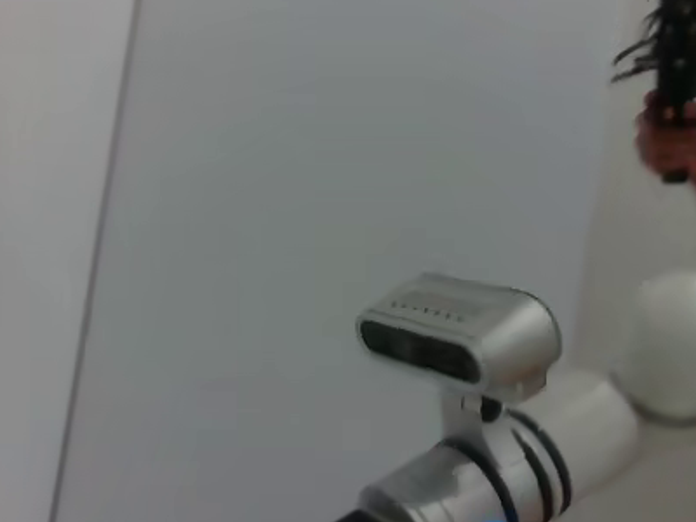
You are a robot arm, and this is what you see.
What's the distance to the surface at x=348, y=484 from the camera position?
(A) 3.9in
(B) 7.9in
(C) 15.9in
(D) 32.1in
(D)
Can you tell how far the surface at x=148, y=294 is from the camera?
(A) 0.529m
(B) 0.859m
(B)
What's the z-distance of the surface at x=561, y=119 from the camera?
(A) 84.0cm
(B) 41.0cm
(A)
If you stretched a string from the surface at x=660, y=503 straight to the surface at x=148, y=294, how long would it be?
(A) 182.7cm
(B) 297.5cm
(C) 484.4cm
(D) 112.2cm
(D)
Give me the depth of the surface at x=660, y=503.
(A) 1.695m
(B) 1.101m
(A)
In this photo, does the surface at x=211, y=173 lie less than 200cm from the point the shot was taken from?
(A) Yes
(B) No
(A)
